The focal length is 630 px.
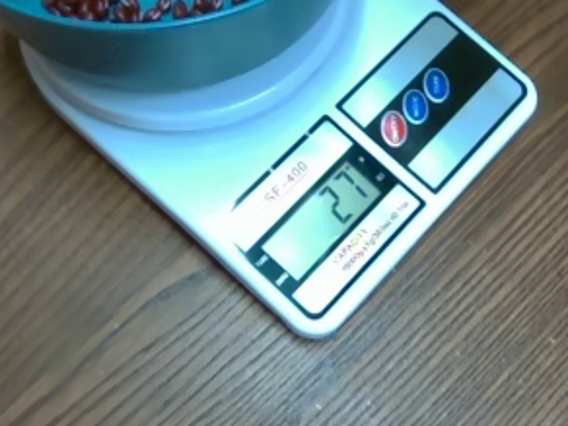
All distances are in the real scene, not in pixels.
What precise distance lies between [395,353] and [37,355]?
144mm

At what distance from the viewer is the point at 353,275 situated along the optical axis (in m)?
0.25

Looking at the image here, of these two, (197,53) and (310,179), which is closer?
(197,53)

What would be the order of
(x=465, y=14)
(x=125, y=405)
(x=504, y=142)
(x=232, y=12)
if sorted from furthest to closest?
(x=465, y=14) → (x=504, y=142) → (x=125, y=405) → (x=232, y=12)

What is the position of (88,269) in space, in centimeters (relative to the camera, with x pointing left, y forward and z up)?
(8.2, 26.5, -2.4)

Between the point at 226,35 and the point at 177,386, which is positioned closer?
the point at 226,35

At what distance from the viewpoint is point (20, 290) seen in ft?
0.86

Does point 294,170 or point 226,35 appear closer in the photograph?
point 226,35

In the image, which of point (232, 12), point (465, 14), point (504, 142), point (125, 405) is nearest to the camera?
point (232, 12)

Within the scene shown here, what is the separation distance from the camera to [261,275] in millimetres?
244

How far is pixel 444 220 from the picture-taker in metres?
0.27

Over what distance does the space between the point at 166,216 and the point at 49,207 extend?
5.2 centimetres

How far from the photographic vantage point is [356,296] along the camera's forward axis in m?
0.24

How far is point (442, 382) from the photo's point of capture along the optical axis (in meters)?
0.25

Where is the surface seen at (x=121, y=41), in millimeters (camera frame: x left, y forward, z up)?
(49, 193, 51)

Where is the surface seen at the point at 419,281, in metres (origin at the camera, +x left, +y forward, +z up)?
(-0.056, 0.262, -0.029)

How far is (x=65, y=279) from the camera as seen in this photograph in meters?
0.26

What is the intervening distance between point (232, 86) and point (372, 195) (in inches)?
2.77

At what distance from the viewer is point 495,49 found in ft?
0.93

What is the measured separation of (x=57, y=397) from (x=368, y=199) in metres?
0.15

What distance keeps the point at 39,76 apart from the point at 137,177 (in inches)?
2.52

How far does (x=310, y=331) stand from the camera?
9.42 inches

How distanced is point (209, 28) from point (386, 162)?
0.10 meters
